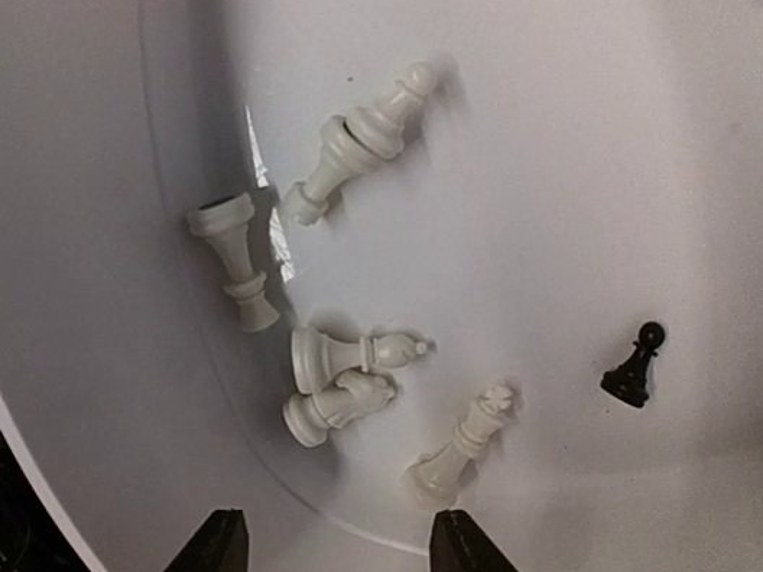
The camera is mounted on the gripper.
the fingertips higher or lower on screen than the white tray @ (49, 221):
lower
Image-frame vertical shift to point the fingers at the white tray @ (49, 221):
up
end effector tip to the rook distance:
0.078 m
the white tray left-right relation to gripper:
left
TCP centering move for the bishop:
0.005 m right; 0.010 m up
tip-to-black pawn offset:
0.085 m right; 0.014 m up; 0.038 m forward
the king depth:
0.142 m
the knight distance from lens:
0.142 m
